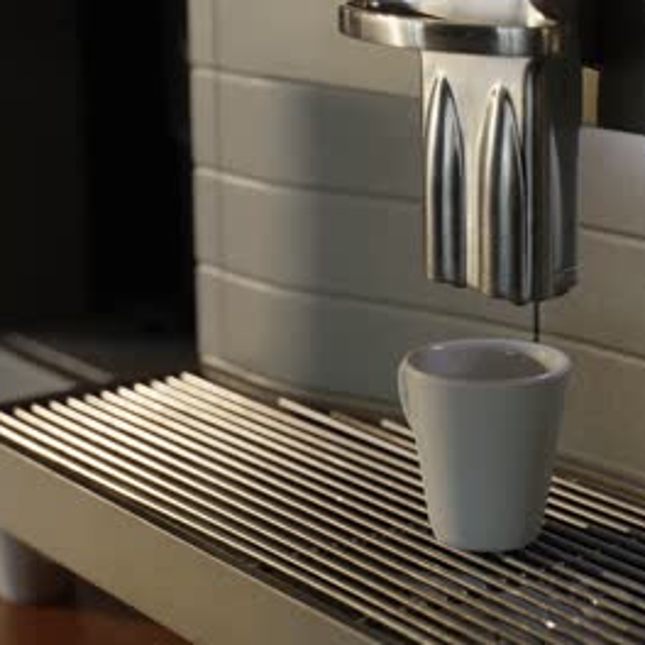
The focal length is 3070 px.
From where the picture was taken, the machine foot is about 123.4 cm away.
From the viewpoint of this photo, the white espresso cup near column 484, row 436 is 104.9 cm away.
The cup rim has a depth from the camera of 108.9 cm.
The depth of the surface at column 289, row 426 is 120.3 cm.
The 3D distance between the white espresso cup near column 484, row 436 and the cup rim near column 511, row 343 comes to 5.2 cm.
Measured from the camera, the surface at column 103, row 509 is 112.5 cm away.
